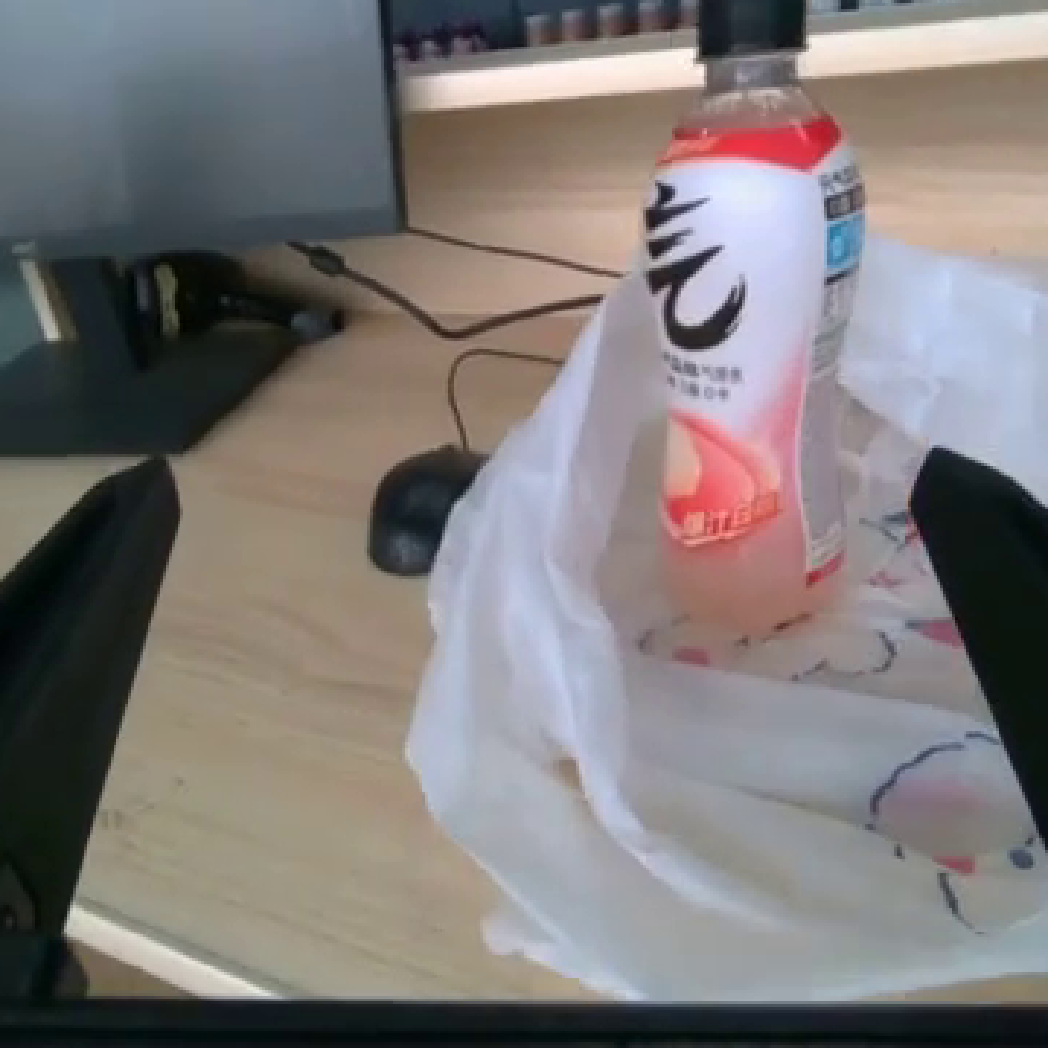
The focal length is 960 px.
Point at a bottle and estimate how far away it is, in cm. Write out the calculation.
Pixel: (755, 205)
Opposite edges: (656, 317), (848, 317)
Size in the image = 848 - 656 = 192 px
True size: about 5.9 cm
Depth = focal length * true size / size in the image = 960 * 5.9 / 192 = 29.5 cm
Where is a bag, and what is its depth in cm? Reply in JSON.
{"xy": [729, 802], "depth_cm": 26.4}
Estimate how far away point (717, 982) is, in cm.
21.2
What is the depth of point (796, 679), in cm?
32.6
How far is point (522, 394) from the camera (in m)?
0.572
